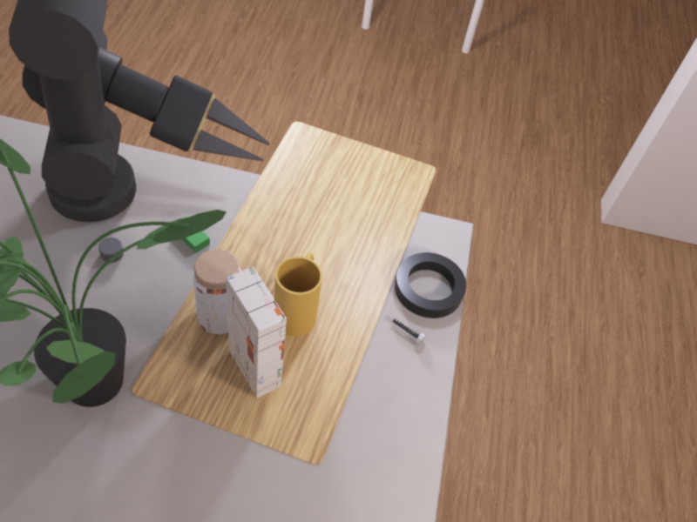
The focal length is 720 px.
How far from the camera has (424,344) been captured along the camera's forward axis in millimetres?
1095

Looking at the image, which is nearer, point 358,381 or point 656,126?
point 358,381

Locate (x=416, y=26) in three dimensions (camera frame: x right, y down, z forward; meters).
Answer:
(0.257, -0.882, 2.690)

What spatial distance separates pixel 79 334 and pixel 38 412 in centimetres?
15.3

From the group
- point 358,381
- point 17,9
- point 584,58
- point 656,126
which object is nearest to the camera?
point 17,9

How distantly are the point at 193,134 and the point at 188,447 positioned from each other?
0.47m

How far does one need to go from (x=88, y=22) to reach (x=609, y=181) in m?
1.83

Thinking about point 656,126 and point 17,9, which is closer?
point 17,9

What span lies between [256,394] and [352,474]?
0.17 meters

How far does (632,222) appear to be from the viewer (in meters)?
2.15

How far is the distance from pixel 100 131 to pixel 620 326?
1476 mm

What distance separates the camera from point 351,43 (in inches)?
101.61

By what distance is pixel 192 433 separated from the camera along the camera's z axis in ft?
3.18

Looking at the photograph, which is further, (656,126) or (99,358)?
(656,126)

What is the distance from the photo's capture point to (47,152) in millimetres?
1067

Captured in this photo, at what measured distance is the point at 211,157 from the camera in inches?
85.32

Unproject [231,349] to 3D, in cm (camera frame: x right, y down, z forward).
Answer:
(-16.9, 12.8, 103.3)

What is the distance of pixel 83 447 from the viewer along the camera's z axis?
0.94 m

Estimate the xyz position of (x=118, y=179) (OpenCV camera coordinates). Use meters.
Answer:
(-0.377, -0.134, 1.177)

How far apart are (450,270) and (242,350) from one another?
0.38m

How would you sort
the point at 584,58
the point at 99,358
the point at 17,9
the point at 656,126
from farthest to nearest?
the point at 584,58
the point at 656,126
the point at 17,9
the point at 99,358

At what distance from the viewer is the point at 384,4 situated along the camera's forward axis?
2751mm

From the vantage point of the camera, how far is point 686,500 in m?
1.68
